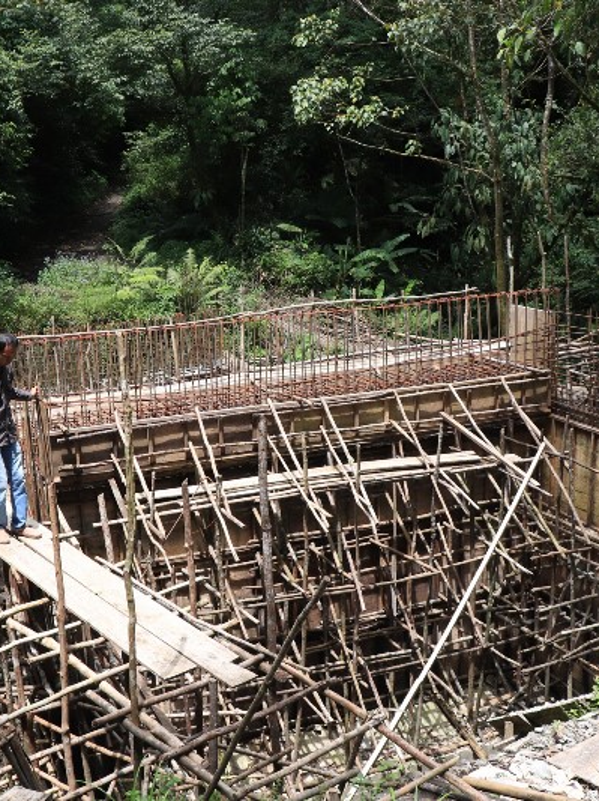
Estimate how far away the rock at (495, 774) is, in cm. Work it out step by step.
Endpoints: (468, 774), (518, 780)
True size ~ 37.1 cm
Size in the image = sqrt((518 - 468)**2 + (780 - 774)**2) = 50 px
Focal length ~ 940 px
Depth = focal length * true size / size in the image = 940 * 37.1 / 50 = 697.5 cm
